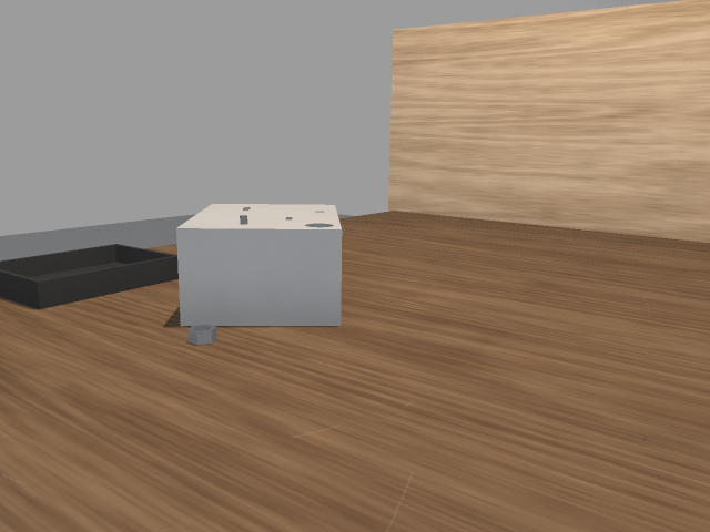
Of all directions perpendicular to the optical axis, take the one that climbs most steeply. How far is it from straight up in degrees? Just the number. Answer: 12
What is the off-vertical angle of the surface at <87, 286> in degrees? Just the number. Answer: 0
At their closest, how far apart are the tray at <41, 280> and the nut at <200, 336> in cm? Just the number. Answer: 14
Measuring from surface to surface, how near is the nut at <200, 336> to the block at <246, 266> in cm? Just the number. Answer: 2
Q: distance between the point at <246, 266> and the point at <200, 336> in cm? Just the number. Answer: 6
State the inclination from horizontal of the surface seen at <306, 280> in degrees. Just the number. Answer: 90
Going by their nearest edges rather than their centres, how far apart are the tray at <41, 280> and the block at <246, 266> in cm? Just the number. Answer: 3
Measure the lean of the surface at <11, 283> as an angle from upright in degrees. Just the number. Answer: 0
